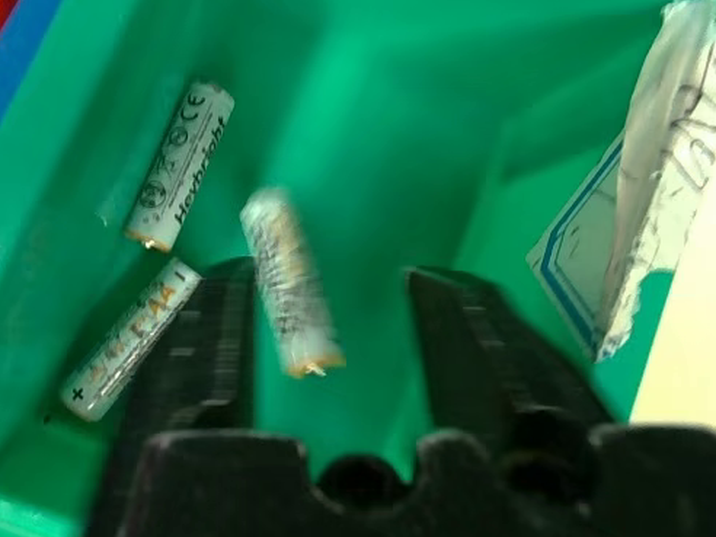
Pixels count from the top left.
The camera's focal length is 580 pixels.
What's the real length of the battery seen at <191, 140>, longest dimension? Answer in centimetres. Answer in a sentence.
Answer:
The estimated length of the battery seen at <191, 140> is 4.6 cm.
